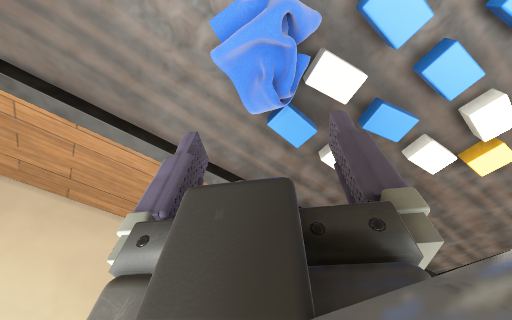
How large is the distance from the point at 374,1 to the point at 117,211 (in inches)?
83.99

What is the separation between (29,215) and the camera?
149.8 centimetres

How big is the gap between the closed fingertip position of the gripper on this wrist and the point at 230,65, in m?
0.208

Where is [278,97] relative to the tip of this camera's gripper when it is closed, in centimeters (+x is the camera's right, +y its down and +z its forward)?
(2.8, -7.7, 15.6)

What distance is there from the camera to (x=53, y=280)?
53.56 inches

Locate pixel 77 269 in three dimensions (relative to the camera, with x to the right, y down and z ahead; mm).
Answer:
(-1248, 766, 1459)

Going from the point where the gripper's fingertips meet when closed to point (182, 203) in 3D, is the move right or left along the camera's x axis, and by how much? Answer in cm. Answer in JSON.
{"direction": "left", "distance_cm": 2.5}

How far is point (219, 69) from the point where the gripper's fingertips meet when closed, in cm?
22.5

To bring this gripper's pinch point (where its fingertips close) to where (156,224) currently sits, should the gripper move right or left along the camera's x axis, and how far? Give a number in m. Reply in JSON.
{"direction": "left", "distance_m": 0.044}

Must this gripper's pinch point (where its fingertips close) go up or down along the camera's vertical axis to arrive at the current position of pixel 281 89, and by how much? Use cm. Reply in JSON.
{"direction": "up", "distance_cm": 8.6}

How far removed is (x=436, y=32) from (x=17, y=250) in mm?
2229

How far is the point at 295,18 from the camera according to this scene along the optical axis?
0.258 meters

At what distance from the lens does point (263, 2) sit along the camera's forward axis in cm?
26.2

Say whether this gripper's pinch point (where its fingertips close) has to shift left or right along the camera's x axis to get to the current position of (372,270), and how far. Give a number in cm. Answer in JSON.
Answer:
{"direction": "right", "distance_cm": 2.4}

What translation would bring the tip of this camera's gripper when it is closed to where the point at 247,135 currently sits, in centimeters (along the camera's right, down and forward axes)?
(-2.2, -3.1, 25.1)

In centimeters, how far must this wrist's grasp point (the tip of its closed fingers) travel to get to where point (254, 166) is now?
30.3

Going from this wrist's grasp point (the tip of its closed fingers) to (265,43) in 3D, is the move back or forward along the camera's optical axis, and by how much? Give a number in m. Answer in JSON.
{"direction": "forward", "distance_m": 0.128}

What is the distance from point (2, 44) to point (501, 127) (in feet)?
2.649

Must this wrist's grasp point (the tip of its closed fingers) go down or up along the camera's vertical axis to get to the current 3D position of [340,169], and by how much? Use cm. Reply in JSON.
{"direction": "down", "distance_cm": 2.3}

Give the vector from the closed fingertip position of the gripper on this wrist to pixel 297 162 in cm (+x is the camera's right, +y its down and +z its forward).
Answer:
(8.3, 2.2, 29.0)
